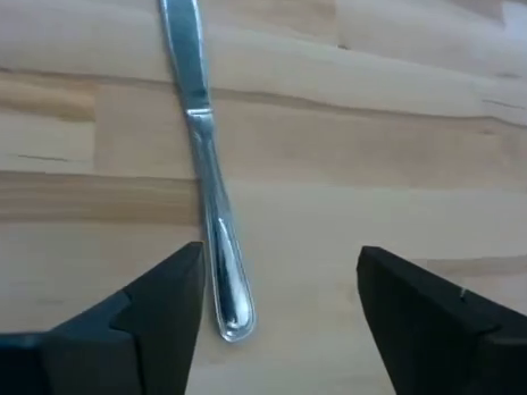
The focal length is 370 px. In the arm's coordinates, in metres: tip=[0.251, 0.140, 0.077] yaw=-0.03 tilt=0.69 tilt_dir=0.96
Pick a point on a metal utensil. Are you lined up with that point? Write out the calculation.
Metal utensil: at (236, 305)
Where the gripper would land if it went straight down: (204, 263)
Error right in the picture ≈ 0.016 m
Error up in the picture ≈ -0.020 m
Picture right, in the arm's axes = (cos(yaw), sin(yaw)) = (cos(-0.03), sin(-0.03)) = (1.000, -0.030)
Picture up, in the arm's axes = (-sin(yaw), cos(yaw)) = (0.030, 1.000)
Move = error right · picture right + error up · picture up = 0.016 · (1.000, -0.030) + (-0.020) · (0.030, 1.000) = (0.015, -0.020) m
New position = tip + move = (0.251, 0.140) + (0.015, -0.020) = (0.266, 0.120) m
Distance to move = √(0.015² + (-0.020)²) = 0.025 m
Lined up (within 0.02 m)? 0.025 ≥ 0.02, so no
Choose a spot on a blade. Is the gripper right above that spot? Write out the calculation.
Blade: at (189, 77)
Where the gripper would land if it went straight down: (204, 263)
Error right in the picture ≈ -0.012 m
Error up in the picture ≈ 0.095 m
Picture right, in the arm's axes = (cos(yaw), sin(yaw)) = (cos(-0.03), sin(-0.03)) = (1.000, -0.030)
Picture up, in the arm's axes = (-sin(yaw), cos(yaw)) = (0.030, 1.000)
Move = error right · picture right + error up · picture up = -0.012 · (1.000, -0.030) + 0.095 · (0.030, 1.000) = (-0.009, 0.095) m
New position = tip + move = (0.251, 0.140) + (-0.009, 0.095) = (0.242, 0.235) m
Distance to move = √((-0.009)² + 0.095²) = 0.095 m
Lined up (within 0.02 m)? 0.095 ≥ 0.02, so no
